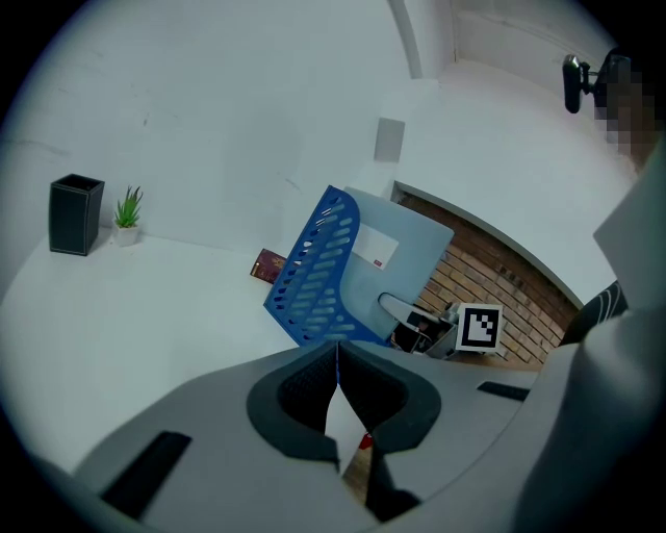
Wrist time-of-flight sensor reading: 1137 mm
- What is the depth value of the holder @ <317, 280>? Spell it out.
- Eleven inches.
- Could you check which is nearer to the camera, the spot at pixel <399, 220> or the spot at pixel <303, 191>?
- The spot at pixel <399, 220>.
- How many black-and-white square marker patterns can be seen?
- There is one black-and-white square marker.
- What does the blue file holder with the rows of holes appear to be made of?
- It appears to be made of plastic.
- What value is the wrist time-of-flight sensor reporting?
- 1137 mm
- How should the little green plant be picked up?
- Grip it gently by its pot and keep it upright, rather than pulling on the leaves.
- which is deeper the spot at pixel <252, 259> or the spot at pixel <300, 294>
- The spot at pixel <252, 259>.
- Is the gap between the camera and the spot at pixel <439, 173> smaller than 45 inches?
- Yes.
